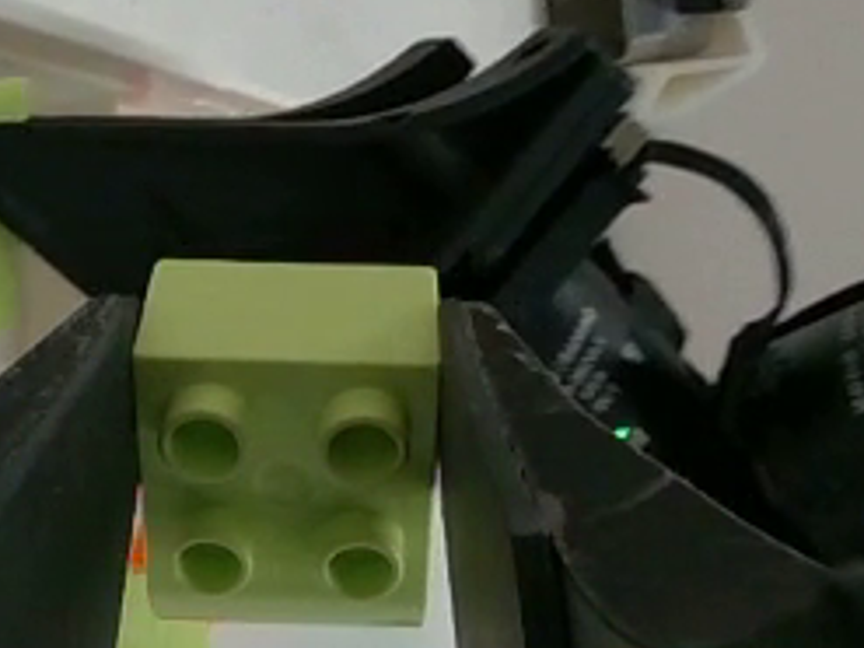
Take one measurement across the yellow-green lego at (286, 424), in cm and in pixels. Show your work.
Physical size ≈ 4.0 cm
Edges: (286, 267), (286, 621)
Size in pixels = 621 − 267 = 354 px
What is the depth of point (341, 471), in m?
0.14
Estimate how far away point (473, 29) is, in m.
0.79
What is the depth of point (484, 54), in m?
0.80
